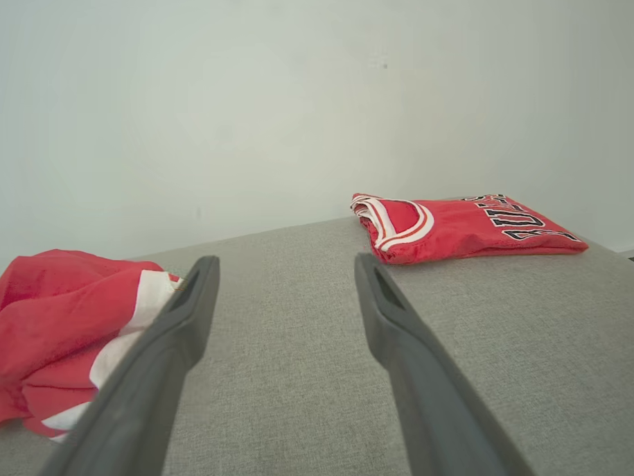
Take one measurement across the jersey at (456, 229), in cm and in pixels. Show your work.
Real size ≈ 21.0 cm
Endpoints: (366, 229), (566, 230)
Size in the image = √((566 - 366)² + (230 - 229)²) = 200 px
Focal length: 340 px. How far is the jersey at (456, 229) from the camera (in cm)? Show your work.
Depth = focal length × real size / size in the image = 340 × 21.0 / 200 = 35.7 cm
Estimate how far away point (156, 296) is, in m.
0.24
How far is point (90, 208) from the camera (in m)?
0.63
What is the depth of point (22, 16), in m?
0.50
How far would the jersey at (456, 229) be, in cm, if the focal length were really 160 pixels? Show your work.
Depth = focal length × real size / size in the image = 160 × 21.0 / 200 = 16.8 cm
